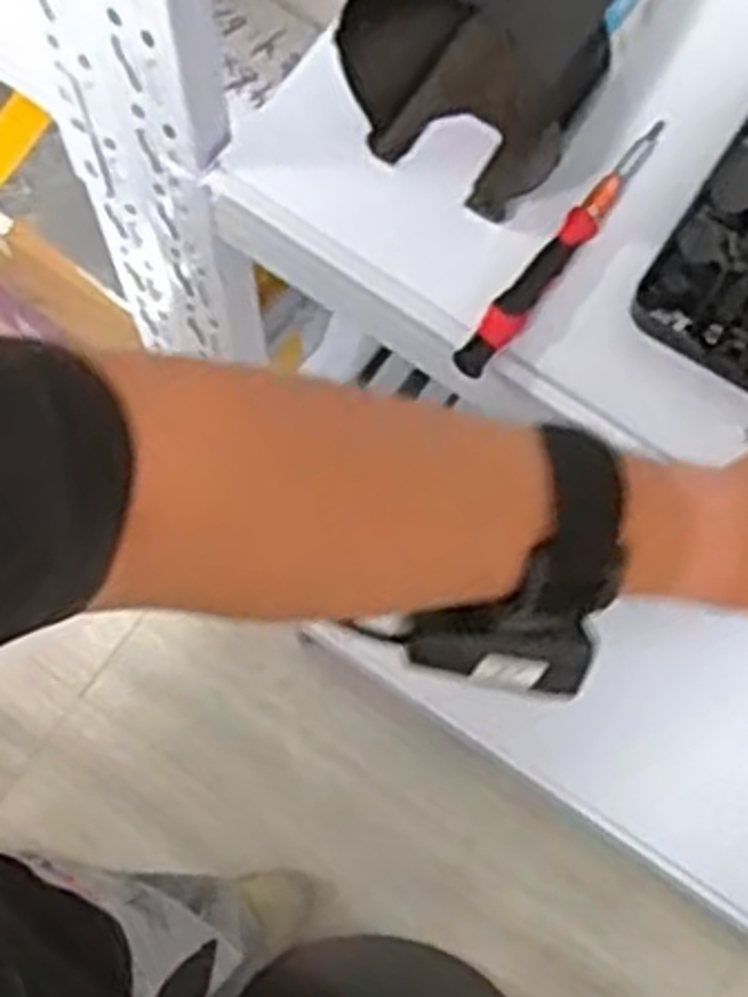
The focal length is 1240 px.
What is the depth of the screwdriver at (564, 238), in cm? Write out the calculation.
Edges: (662, 131), (459, 374)
Physical size across the line of sight ≈ 15.0 cm
Apparent size = √((662 - 459)² + (374 - 131)²) = 317 px
Depth = focal length × physical size / apparent size = 1240 × 15.0 / 317 = 58.7 cm
